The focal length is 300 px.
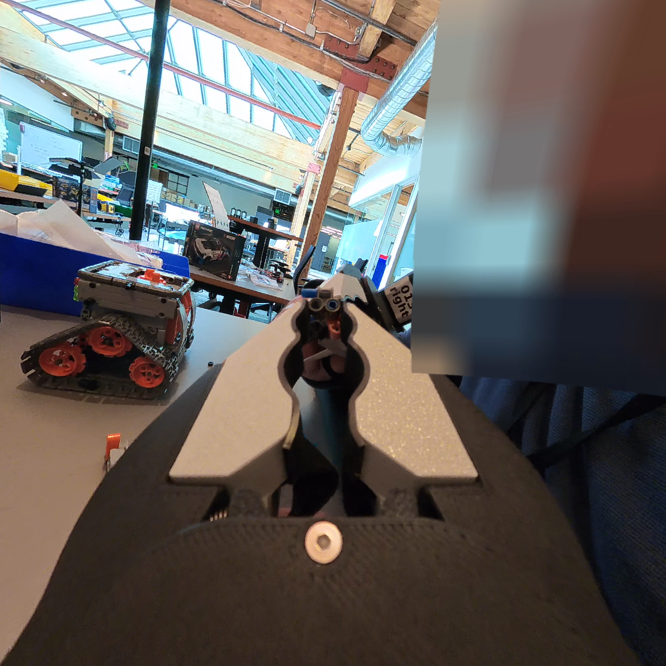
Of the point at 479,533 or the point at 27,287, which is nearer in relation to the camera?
the point at 479,533

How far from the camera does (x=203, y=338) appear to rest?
0.51m

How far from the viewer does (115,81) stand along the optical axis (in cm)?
487.8

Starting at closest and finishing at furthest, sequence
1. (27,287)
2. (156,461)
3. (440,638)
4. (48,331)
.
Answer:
1. (440,638)
2. (156,461)
3. (48,331)
4. (27,287)

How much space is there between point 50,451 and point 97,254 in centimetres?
32.2

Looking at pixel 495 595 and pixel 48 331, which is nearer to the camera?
pixel 495 595

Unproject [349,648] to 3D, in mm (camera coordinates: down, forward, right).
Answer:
(42, 38, 2)

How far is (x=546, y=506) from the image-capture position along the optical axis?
58 mm

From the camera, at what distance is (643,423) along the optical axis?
19.5cm

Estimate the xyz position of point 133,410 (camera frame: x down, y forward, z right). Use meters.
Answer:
(0.078, 0.288, -0.200)

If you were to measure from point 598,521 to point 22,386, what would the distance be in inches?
18.80

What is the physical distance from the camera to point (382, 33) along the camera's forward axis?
130.22 inches

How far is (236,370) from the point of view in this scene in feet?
0.30

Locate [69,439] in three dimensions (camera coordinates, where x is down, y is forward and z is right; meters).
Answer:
(0.087, 0.234, -0.215)

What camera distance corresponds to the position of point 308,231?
4.03 metres

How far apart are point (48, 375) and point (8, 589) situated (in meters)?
0.21

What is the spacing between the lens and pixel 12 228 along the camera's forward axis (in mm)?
383

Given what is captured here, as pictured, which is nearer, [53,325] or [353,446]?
[353,446]

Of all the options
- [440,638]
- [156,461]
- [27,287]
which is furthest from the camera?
[27,287]

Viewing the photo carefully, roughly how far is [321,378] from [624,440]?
8.96 inches

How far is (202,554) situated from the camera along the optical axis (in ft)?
0.15

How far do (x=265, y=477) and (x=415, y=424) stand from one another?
0.126 feet

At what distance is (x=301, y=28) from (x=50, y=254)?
173.36 inches
